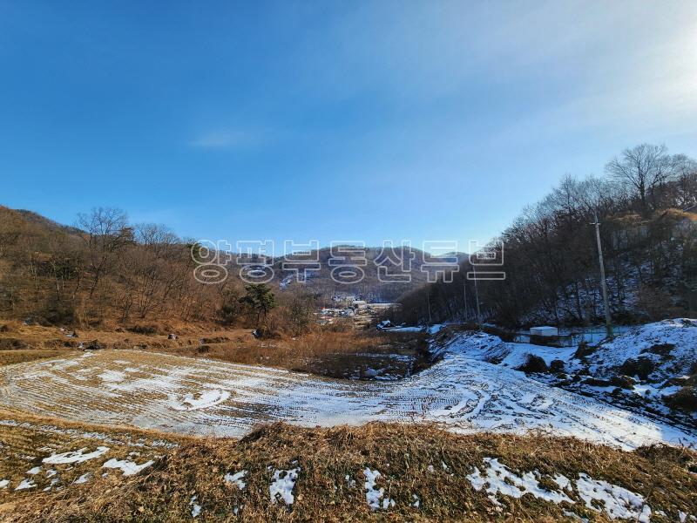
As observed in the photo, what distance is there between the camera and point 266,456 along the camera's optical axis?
4.66 m

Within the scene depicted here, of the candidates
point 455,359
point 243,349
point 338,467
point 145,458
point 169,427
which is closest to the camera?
point 338,467

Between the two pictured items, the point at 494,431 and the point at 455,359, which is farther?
the point at 455,359

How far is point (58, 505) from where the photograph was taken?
3957 millimetres

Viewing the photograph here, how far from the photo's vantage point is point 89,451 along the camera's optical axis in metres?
6.49

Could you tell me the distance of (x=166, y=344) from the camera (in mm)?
27359

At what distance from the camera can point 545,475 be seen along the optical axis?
4.21 m

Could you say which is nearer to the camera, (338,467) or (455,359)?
(338,467)

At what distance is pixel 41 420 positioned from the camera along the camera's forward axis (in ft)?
27.6

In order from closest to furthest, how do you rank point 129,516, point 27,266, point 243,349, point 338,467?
point 129,516
point 338,467
point 243,349
point 27,266

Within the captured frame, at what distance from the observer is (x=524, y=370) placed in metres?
14.8

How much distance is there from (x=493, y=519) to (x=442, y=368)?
581 inches

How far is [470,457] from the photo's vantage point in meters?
4.58

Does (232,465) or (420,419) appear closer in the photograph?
(232,465)

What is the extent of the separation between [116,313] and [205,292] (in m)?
14.7

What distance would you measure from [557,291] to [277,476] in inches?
1615

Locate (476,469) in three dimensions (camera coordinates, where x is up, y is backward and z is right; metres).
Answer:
(-2.94, -4.29, 1.80)

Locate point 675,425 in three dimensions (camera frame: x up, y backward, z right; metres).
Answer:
(-4.17, -7.71, 8.31)

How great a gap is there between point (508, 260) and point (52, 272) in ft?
193

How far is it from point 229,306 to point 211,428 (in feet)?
139

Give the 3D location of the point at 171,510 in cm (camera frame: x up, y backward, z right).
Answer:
(-296, -362, -211)

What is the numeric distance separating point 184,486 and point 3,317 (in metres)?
38.5

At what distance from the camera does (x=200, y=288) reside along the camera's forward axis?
48750 millimetres
